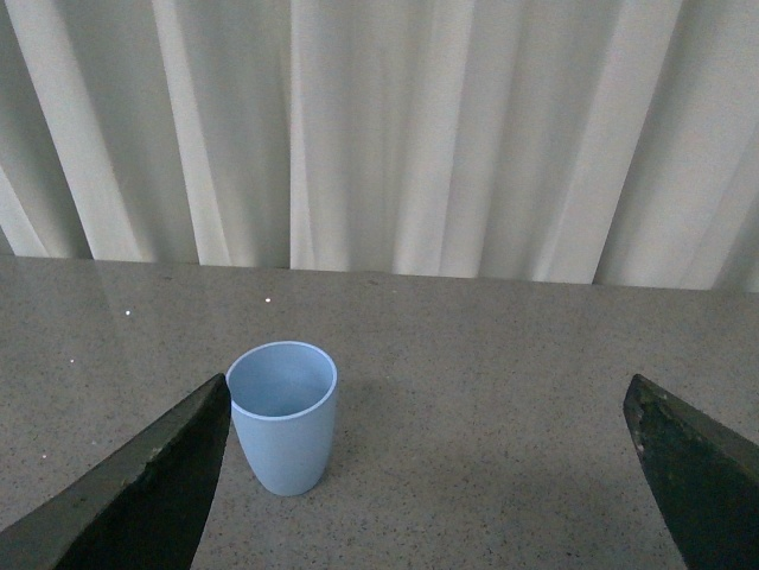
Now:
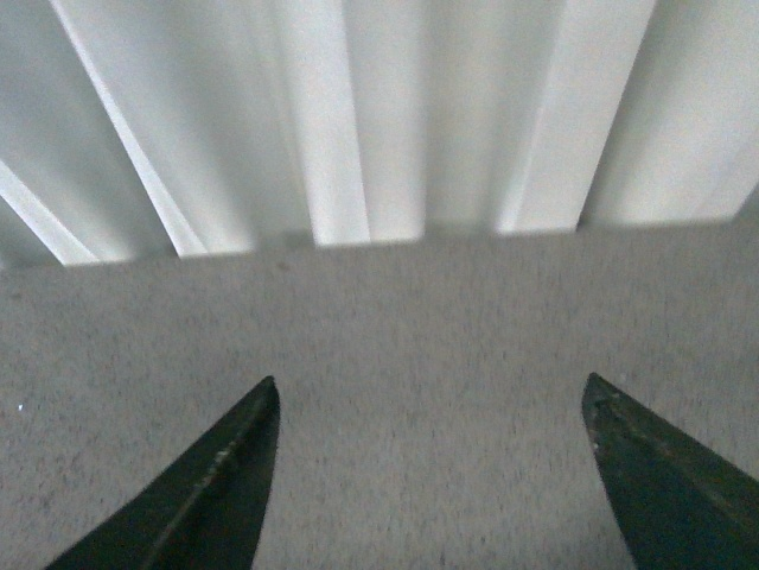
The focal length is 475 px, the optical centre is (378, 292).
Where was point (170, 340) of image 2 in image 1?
[283, 317]
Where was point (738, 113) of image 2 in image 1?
[701, 205]
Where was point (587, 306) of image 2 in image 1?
[601, 334]
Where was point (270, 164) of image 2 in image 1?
[379, 206]
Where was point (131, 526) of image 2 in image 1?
on the gripper
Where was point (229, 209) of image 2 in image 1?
[341, 235]
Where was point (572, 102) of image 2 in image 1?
[592, 183]
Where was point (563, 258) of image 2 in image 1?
[582, 306]
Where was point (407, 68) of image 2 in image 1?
[489, 147]
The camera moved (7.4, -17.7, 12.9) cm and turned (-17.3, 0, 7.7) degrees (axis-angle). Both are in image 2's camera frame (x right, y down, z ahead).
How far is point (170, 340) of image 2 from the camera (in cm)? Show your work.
In image 1: (283, 317)
Lens distortion: small
Corrected for the turn = (283, 317) rotated by (17.3, 0, -7.7) degrees = (275, 185)
Shift in y = 185 - 340 = -155 px
Pixels from centre = 185 - 292 = -107 px
Depth = (focal length * move down - pixels from centre * move ahead) / shift = (475 * (-17.7) - (-107) * 12.9) / (-155) = (-8407.5 - (-1380.3)) / (-155) = -7027.2 / (-155) = 45.3 cm
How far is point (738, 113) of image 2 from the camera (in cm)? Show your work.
In image 1: (701, 205)
Lens distortion: small
Corrected for the turn = (701, 205) rotated by (17.3, 0, -7.7) degrees = (715, -8)
Shift in y = -8 - 113 = -121 px
Pixels from centre = -8 - 292 = -300 px
Depth = (focal length * move down - pixels from centre * move ahead) / shift = (475 * (-17.7) - (-300) * 12.9) / (-121) = (-8407.5 - (-3870)) / (-121) = -4537.5 / (-121) = 37.5 cm
